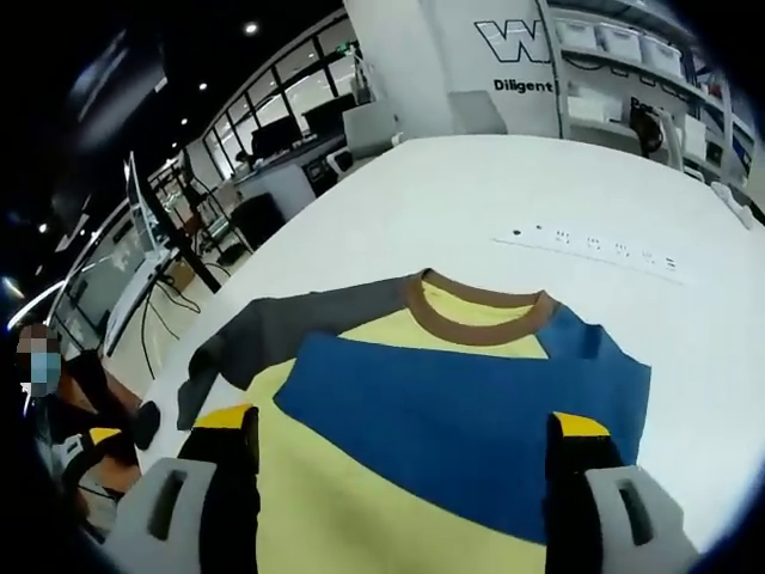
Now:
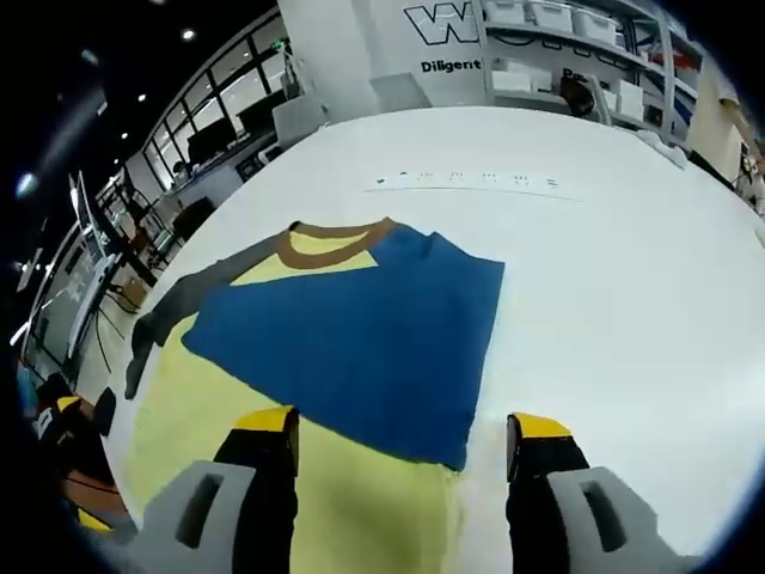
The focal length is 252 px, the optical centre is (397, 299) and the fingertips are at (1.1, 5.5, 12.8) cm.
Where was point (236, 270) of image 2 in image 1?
[347, 317]
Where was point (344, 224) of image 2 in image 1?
[488, 285]
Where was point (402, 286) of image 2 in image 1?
[574, 388]
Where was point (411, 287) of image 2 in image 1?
[583, 390]
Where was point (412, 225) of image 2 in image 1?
[567, 305]
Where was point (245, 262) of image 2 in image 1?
[360, 309]
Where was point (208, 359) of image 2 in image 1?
[309, 427]
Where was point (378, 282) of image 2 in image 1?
[550, 380]
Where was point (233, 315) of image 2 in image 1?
[346, 380]
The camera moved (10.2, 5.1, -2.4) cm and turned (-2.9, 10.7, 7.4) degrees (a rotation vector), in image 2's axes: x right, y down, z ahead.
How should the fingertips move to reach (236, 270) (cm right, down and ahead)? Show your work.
In image 1: (347, 317)
Lens distortion: too large to triangulate
Depth by eye ~ 26.7 cm
Right of the camera ~ -20.1 cm
Down from the camera ~ -3.6 cm
Offset = (right, down, depth) - fingertips = (-20.1, -3.6, 26.7) - (1.1, 5.5, 12.8) = (-21.2, -9.1, 13.9) cm
Between the fingers? no
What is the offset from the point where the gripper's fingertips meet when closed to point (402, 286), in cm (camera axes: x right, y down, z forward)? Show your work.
In image 1: (574, 388)
Lens distortion: too large to triangulate
Depth by eye ~ 18.9 cm
Right of the camera = (x - centre x) * depth / focal length = (402 - 397) * 18.9 / 252 = 0.4 cm
Down from the camera = (y - centre y) * depth / focal length = (286 - 299) * 18.9 / 252 = -1.0 cm
Offset = (right, down, depth) - fingertips = (0.4, -1.0, 18.9) - (1.1, 5.5, 12.8) = (-0.7, -6.5, 6.1) cm
Between the fingers? no
